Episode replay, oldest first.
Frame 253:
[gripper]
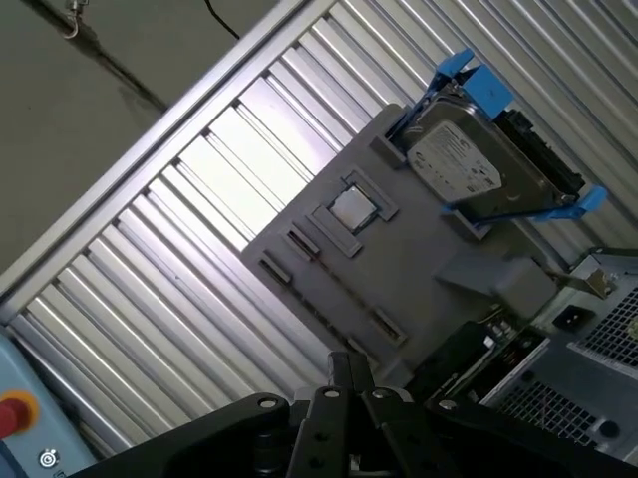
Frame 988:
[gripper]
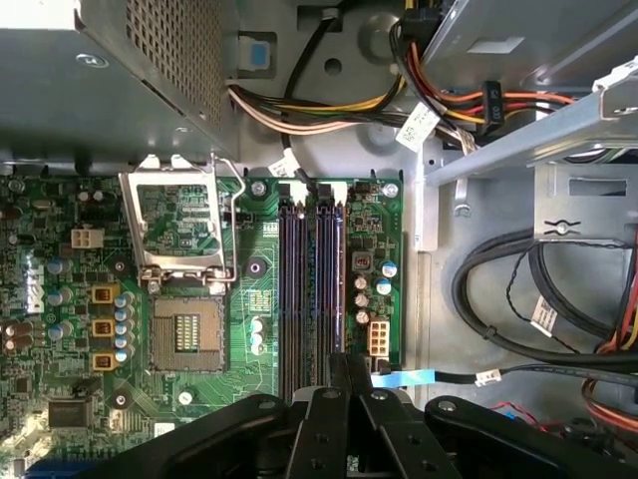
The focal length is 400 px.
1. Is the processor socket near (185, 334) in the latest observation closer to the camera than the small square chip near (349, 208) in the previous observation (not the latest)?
yes
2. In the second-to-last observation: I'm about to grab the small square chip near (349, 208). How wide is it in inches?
1.3
